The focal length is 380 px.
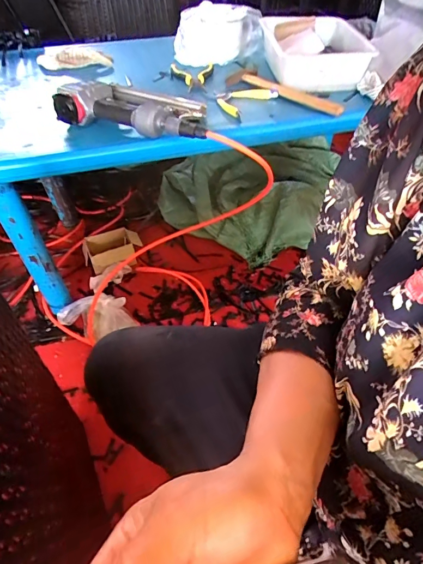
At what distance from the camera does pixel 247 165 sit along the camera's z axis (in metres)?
1.250

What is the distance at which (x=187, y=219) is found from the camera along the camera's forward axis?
1.283m

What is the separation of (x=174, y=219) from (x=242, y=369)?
3.068ft

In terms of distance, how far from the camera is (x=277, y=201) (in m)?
1.172

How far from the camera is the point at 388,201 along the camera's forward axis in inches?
8.79

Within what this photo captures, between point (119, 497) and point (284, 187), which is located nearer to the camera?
point (119, 497)

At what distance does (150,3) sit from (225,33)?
1128 millimetres

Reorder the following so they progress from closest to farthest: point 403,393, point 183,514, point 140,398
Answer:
point 183,514, point 403,393, point 140,398

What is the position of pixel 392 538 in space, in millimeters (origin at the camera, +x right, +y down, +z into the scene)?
(104, 147, 218)

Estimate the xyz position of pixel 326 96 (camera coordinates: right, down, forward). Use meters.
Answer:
(0.241, -0.389, 0.797)

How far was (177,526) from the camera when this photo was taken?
16.8 centimetres

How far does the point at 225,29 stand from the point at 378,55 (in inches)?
13.78

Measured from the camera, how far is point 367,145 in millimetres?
245

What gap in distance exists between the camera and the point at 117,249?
45.21 inches

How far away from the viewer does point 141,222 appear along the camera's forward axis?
1315 millimetres

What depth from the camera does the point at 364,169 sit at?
25.3 centimetres

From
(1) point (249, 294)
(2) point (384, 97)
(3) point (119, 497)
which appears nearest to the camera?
(2) point (384, 97)

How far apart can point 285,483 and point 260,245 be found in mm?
1043

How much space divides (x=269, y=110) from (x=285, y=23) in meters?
0.321

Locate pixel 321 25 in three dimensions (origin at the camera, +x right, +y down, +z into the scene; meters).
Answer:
(0.265, -0.620, 0.916)

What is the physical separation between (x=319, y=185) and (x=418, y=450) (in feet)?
3.446

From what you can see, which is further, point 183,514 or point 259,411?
point 259,411

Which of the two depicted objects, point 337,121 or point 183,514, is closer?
point 183,514
